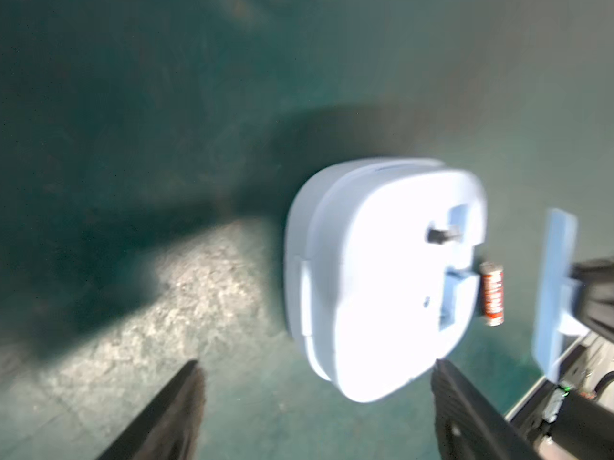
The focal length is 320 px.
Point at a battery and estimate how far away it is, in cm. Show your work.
Location: (492, 272)
Edge pixels: (490, 262), (492, 325)
Apparent size = √((492 − 490)² + (325 − 262)²) = 63 px
True size ≈ 4.9 cm
Depth = focal length × true size / apparent size = 320 × 4.9 / 63 = 24.9 cm
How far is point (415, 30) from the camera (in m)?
0.153
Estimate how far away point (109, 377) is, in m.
0.107
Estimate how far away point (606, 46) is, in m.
0.293
